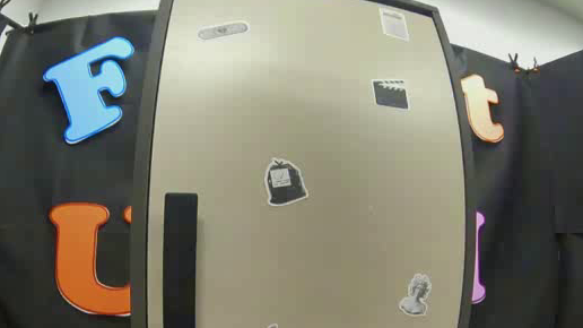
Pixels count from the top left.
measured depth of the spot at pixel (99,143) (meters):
0.88
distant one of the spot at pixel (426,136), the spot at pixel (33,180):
spot at pixel (33,180)
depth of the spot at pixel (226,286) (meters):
0.33
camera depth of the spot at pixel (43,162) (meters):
0.83
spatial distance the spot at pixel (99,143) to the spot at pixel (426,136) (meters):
0.81
